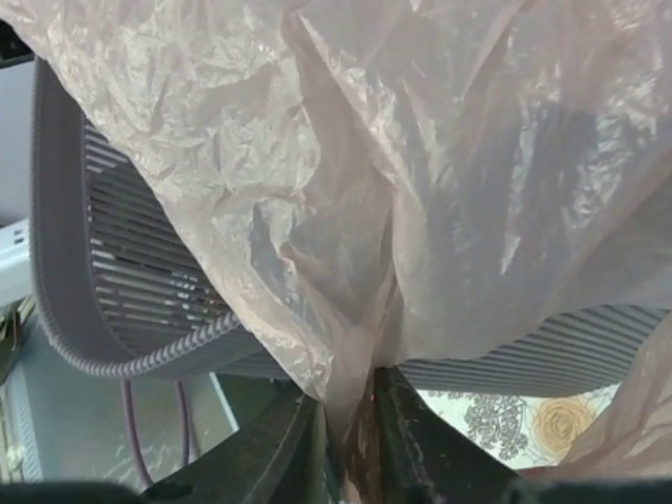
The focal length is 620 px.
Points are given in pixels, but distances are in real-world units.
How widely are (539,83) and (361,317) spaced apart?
0.055m

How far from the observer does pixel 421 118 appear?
11.3 centimetres

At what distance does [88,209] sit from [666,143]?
21.6 cm

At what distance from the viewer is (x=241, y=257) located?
0.415 ft

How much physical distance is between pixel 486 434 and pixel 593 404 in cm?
7.5

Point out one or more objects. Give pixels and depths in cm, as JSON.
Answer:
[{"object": "bag", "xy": [526, 158], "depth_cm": 11.4}]

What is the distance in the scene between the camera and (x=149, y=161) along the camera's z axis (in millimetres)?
135

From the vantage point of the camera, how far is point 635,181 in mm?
114

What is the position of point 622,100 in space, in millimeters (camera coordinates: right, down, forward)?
(51, -27, 111)

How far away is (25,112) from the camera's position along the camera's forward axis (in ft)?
2.545

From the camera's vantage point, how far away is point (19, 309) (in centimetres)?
96.7

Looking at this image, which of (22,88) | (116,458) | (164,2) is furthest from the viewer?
(22,88)

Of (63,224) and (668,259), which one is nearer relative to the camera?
(668,259)

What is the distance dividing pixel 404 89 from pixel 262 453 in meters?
0.068

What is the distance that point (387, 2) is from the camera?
11.9 cm

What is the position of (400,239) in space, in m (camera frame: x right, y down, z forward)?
(0.012, -0.002, 0.117)

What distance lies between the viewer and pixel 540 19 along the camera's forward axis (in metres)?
0.114

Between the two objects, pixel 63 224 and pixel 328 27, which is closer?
pixel 328 27
